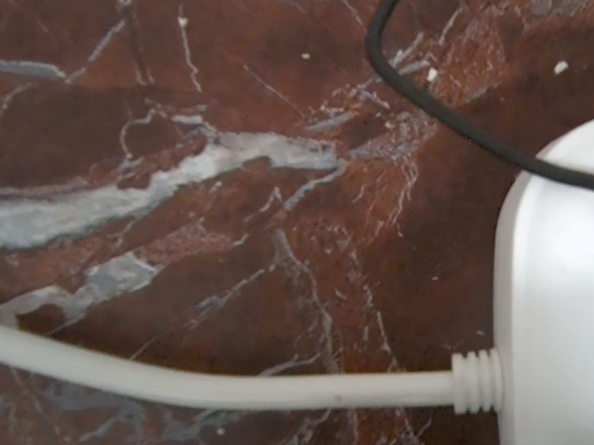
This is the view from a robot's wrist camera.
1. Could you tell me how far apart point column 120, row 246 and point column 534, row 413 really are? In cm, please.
roughly 9.5 cm
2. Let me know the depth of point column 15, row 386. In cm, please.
roughly 14.3 cm
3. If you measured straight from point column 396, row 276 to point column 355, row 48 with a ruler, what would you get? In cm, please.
roughly 5.0 cm
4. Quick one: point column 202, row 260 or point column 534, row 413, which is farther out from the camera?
point column 202, row 260
